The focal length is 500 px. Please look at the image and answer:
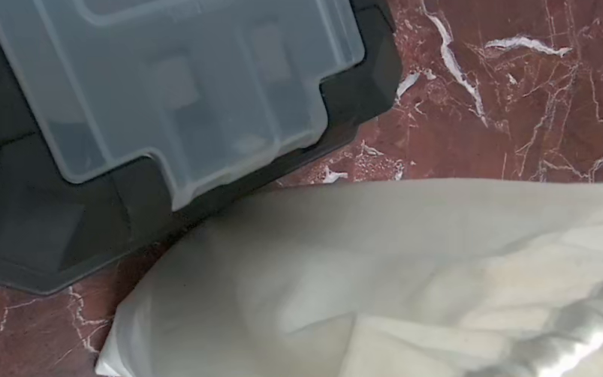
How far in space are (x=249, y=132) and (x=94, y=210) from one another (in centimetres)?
6.2

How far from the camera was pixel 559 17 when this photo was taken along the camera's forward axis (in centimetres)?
56.4

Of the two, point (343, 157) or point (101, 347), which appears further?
point (343, 157)

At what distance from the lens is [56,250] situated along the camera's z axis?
0.562ft

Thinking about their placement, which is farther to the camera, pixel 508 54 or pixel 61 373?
pixel 508 54

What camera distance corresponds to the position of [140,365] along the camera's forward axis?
0.304 meters

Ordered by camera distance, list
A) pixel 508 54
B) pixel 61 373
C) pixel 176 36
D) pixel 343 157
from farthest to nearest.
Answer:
1. pixel 508 54
2. pixel 343 157
3. pixel 61 373
4. pixel 176 36

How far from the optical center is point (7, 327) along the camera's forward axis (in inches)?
12.15

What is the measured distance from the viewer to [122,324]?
0.323m

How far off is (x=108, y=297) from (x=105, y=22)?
0.698 ft

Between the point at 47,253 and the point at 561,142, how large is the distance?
53.7 centimetres

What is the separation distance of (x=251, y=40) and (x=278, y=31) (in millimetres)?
12

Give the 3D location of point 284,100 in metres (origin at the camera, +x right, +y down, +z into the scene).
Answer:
(-0.007, -0.032, 0.202)

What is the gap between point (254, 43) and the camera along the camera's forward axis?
0.647 feet

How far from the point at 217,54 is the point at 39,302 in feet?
0.716

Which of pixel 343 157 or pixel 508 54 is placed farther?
pixel 508 54

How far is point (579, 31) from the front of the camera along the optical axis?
0.577 meters

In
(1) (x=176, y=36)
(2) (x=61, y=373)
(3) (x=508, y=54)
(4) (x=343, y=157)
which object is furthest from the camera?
(3) (x=508, y=54)

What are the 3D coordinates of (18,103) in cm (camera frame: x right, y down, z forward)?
(-8.9, -2.5, 16.1)

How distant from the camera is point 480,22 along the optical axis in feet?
1.671

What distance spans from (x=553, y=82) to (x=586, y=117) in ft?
0.210

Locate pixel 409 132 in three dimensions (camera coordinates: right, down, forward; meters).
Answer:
(0.099, -0.046, 0.462)

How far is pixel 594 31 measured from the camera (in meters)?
0.590
